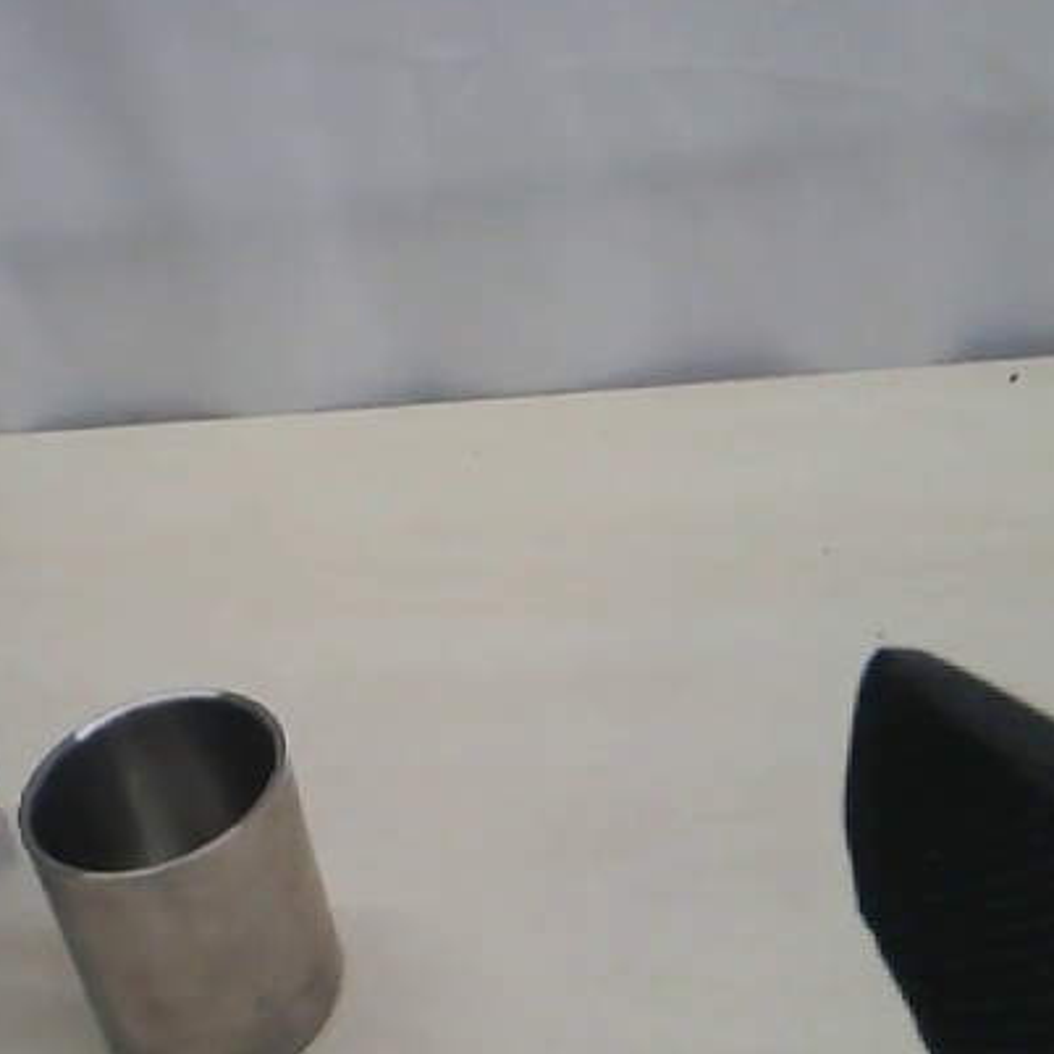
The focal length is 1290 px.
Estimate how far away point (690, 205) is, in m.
0.626
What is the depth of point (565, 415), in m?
0.660
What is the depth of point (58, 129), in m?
0.670
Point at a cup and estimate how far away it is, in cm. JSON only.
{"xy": [161, 816], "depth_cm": 37.3}
